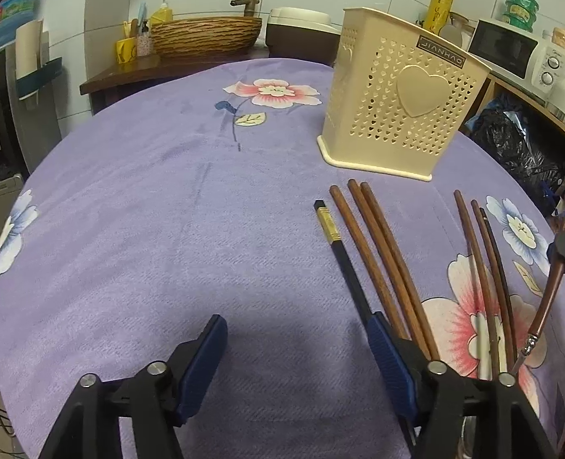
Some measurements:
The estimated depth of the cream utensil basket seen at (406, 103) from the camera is 7 inches.
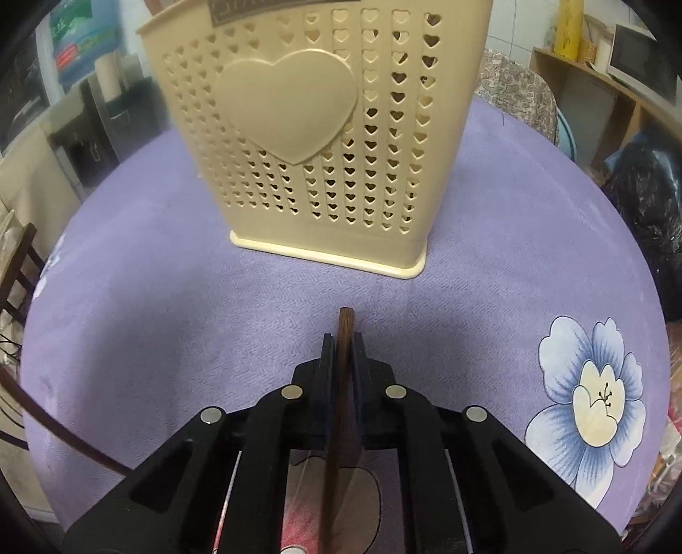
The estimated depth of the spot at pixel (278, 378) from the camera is 5 inches.
